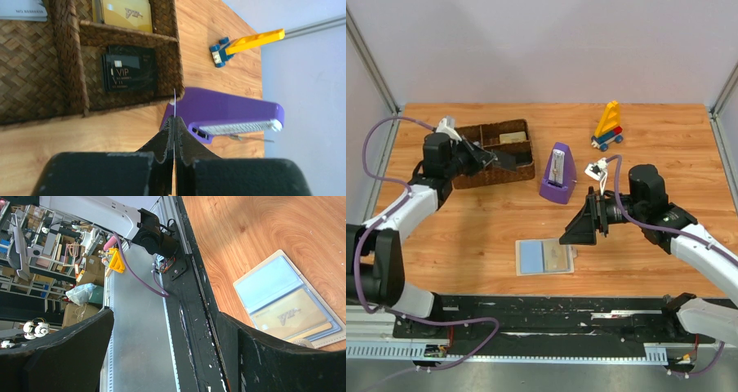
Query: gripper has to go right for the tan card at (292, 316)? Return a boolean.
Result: true
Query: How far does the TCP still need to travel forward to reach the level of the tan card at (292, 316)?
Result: Projected onto the approach axis, the distance from the fingertips to the tan card at (292, 316) comes to 2.3in.
